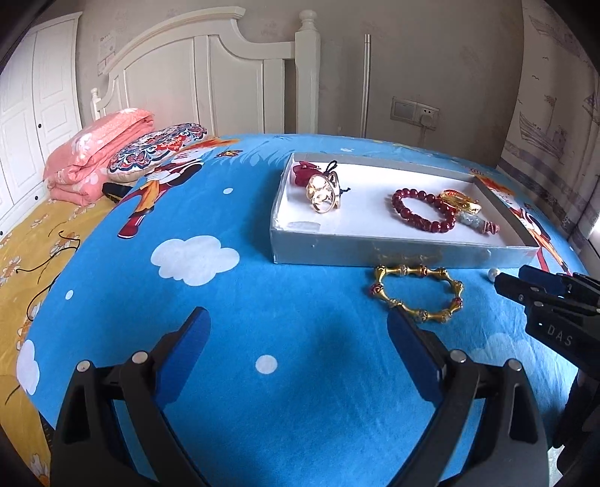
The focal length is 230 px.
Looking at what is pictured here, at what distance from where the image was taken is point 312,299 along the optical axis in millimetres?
157

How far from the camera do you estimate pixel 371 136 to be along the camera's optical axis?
2.463 ft

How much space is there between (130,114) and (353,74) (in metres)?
0.985

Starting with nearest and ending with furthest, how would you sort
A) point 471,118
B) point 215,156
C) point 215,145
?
point 215,156 → point 215,145 → point 471,118

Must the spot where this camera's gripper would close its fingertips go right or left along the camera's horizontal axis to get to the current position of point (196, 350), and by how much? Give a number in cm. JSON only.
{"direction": "left", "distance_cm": 4.8}

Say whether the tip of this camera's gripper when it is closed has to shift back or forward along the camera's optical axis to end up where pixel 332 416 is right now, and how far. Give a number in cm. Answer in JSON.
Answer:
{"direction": "back", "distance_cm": 3.3}

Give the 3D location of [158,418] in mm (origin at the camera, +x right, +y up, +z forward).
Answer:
(-38, -47, 41)

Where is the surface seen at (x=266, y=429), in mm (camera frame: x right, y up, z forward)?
(-17, -96, 92)

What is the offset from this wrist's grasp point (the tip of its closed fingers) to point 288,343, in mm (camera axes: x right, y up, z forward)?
(-6, -24, 2)

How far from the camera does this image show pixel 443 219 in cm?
23.0

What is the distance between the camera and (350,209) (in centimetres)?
23.7

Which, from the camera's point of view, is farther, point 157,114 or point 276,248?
point 157,114

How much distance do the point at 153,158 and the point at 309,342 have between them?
64.5 cm

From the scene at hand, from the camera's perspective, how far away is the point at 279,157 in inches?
14.17

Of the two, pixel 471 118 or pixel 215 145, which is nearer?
pixel 215 145

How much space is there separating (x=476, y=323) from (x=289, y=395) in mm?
145

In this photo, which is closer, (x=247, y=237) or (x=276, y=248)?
(x=276, y=248)

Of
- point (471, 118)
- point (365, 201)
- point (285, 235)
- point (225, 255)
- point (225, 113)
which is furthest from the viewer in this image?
point (225, 113)

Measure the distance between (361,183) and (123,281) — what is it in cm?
28.5

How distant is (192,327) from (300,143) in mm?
392

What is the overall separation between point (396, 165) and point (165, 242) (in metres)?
0.299

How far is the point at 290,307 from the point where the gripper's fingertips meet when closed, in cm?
2.3

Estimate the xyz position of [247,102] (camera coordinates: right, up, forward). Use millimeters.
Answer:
(-197, 552, 747)

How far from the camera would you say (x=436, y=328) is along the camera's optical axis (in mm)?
134

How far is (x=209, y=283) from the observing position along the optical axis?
16.6 cm

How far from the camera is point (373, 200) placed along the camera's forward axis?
0.823ft

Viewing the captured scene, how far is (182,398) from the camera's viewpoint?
100 millimetres
